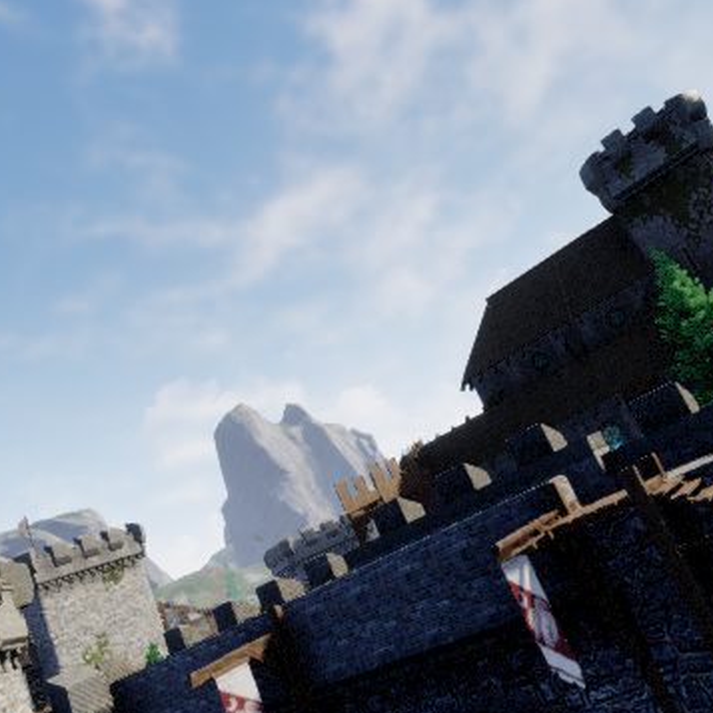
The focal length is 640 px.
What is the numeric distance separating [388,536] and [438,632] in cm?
555

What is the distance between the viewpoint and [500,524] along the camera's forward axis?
14.9 metres

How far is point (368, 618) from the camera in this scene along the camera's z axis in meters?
17.4

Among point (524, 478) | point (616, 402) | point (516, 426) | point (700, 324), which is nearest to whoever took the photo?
point (524, 478)

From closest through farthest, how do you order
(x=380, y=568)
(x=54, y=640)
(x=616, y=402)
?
(x=380, y=568)
(x=616, y=402)
(x=54, y=640)

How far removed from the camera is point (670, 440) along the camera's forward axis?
16.1 metres

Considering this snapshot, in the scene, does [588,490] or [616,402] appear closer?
[588,490]

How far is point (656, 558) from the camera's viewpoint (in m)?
13.1

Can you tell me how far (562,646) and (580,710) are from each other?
150 inches

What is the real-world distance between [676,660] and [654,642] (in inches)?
21.2

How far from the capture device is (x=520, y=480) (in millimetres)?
18442

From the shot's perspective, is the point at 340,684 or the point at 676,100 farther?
the point at 676,100

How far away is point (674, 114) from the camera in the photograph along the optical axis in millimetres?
37394

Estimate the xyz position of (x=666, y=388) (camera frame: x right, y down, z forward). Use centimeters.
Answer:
(845, 86, 1642)

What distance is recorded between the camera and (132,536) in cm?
6416

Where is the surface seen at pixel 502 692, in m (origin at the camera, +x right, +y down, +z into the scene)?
(3.74, 8.42, 15.46)

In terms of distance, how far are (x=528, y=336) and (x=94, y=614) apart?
45019 mm

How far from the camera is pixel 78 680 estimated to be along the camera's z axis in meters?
23.2

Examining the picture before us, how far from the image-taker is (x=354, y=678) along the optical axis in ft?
58.3

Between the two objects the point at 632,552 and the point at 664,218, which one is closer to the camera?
the point at 632,552

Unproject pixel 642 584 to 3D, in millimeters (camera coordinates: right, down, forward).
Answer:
(6353, 5016, 13315)

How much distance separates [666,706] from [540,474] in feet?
21.9

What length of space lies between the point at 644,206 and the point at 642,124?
16.1 feet
